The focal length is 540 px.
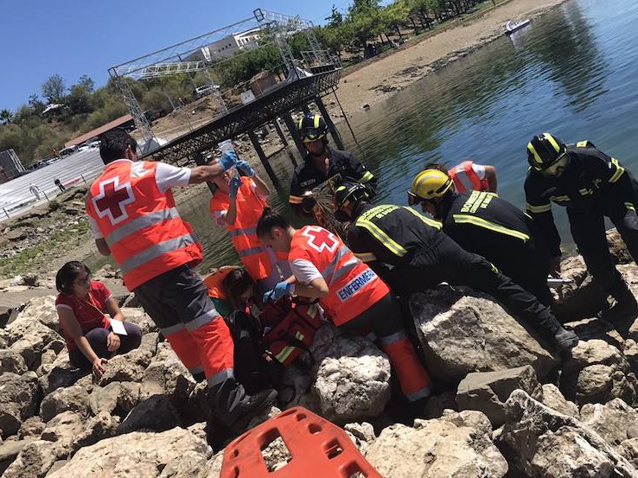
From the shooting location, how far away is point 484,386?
349 centimetres

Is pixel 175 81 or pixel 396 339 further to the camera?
pixel 175 81

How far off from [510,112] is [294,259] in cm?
1954

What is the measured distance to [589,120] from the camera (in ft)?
48.7

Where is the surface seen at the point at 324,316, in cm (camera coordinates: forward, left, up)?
(492, -5, -72)

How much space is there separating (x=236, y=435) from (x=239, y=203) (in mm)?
2548

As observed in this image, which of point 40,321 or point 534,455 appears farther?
point 40,321

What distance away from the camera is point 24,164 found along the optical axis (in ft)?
231

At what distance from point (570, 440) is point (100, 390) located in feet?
13.5

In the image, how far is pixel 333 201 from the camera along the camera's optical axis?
18.8ft

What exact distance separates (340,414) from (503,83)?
2934cm

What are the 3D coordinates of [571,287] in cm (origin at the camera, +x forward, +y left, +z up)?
(610, -291, -56)

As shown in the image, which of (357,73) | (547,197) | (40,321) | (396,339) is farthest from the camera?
(357,73)

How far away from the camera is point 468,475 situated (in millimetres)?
2746

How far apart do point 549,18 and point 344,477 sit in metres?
63.8

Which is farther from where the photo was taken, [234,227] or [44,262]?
[44,262]

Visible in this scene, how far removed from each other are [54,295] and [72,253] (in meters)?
17.5

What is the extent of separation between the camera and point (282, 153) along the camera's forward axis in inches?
1801

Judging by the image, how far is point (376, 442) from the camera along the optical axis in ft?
10.9

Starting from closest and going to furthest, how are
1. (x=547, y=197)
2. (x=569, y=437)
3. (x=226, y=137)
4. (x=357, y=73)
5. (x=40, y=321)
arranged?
(x=569, y=437) < (x=547, y=197) < (x=40, y=321) < (x=226, y=137) < (x=357, y=73)

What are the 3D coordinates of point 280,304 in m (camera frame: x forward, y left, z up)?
(4.92, 0.35, -0.60)

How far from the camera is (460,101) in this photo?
3021 cm

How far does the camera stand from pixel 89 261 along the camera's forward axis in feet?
82.3
